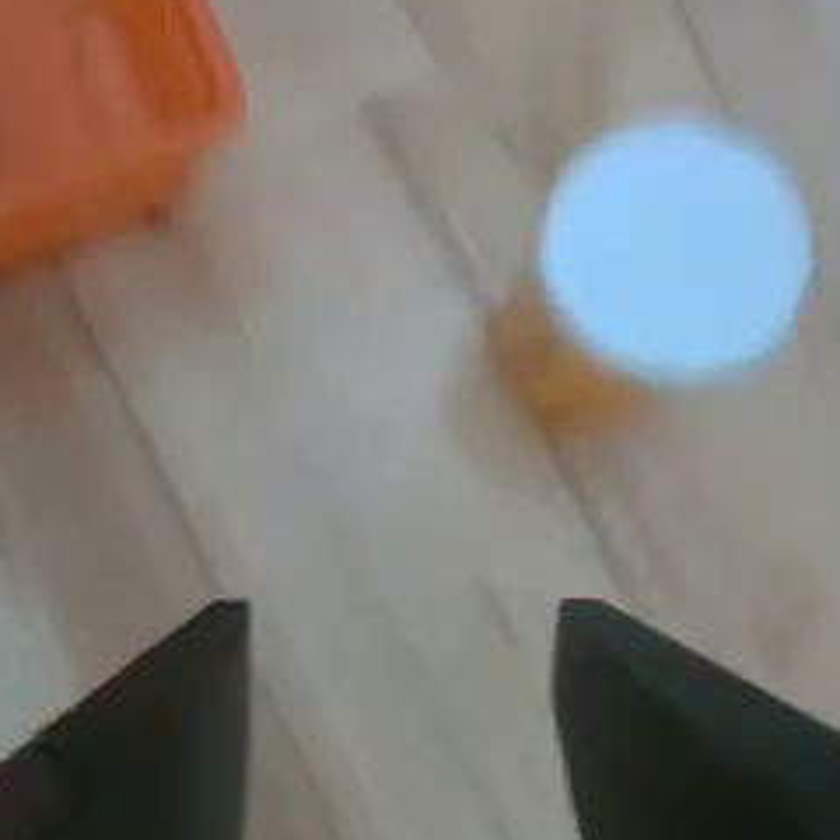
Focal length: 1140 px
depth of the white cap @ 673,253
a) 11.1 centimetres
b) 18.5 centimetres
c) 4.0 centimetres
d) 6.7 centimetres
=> b
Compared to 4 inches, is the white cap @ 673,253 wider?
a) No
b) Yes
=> a
